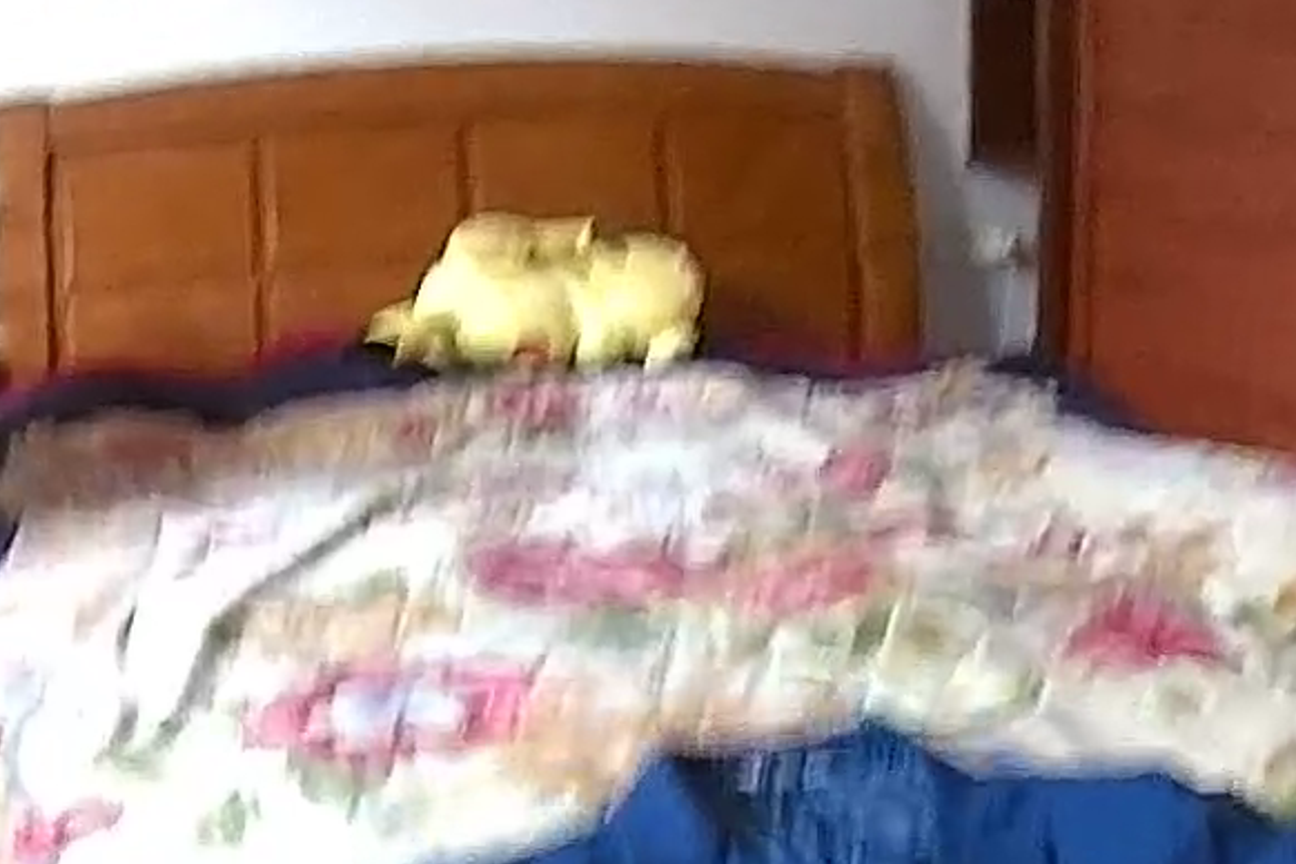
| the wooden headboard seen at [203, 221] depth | 1.8 m. |
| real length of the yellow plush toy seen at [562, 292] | 0.4 m. |
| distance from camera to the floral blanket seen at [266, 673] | 0.9 m. |
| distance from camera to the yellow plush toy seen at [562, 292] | 1.8 m. |
